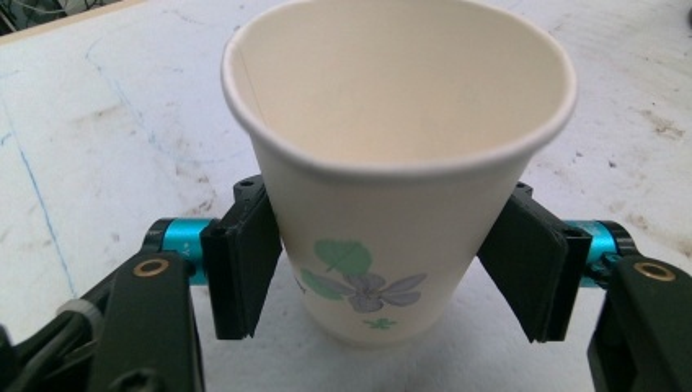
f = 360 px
From the lens, the spot at pixel (301, 28) is about 3.2 inches away.
From where the picture was taken, the spot at pixel (124, 245) is about 5.6 inches away.
Between the spot at pixel (434, 85) and the white paper cup near (392, 203), the more distant from the lens is the spot at pixel (434, 85).
